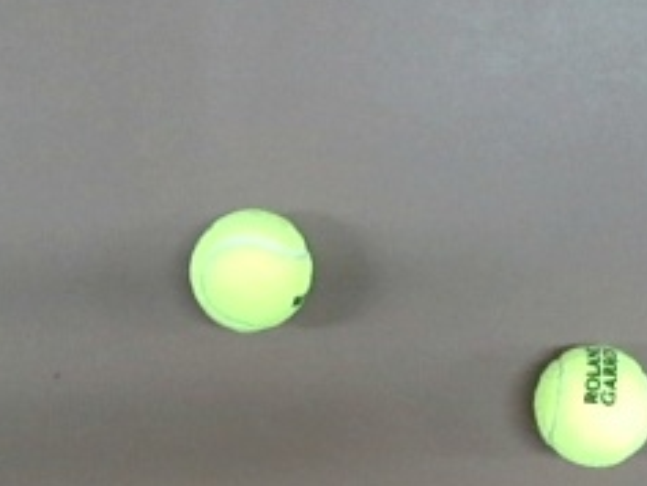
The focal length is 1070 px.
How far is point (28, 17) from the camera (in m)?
0.613
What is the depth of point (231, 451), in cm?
64.8
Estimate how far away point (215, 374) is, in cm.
64.1
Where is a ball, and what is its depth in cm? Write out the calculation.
Location: (596, 394)
Edges: (594, 347), (594, 465)
Size in the image = 465 - 347 = 118 px
Real size ≈ 6.5 cm
Depth = focal length × real size / size in the image = 1070 × 6.5 / 118 = 58.9 cm
